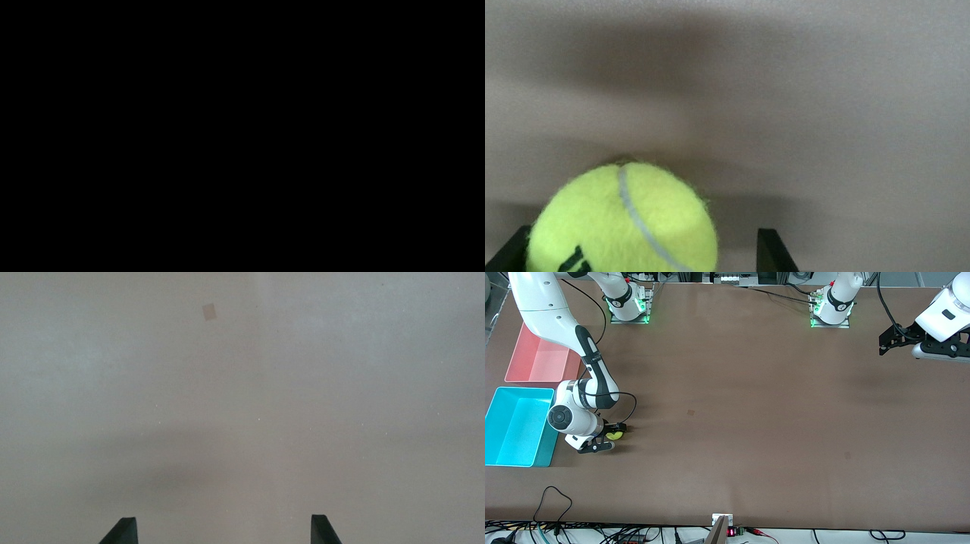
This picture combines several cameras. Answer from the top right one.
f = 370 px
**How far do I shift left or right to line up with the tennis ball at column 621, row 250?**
left: 0.7cm

